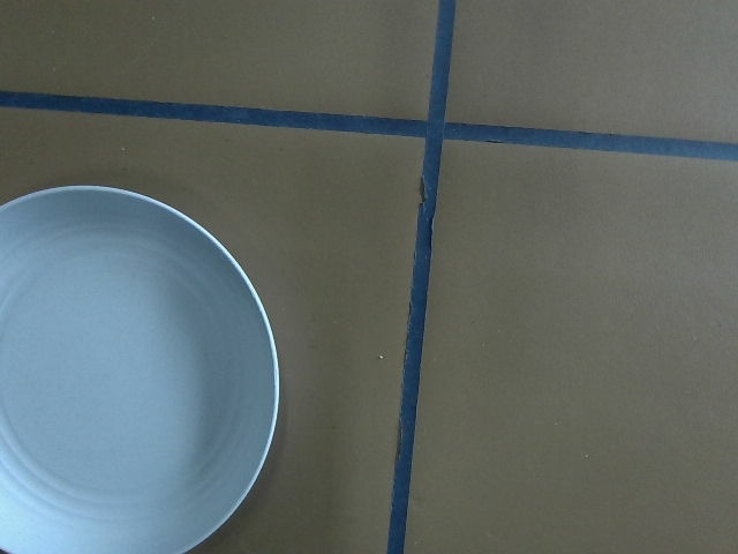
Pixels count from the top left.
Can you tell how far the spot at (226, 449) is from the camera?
12.9 in
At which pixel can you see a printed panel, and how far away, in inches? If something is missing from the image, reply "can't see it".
can't see it
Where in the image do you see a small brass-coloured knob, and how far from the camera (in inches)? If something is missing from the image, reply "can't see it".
can't see it
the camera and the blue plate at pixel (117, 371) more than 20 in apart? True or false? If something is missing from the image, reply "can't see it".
false
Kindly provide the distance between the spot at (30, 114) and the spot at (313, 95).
7.1 in
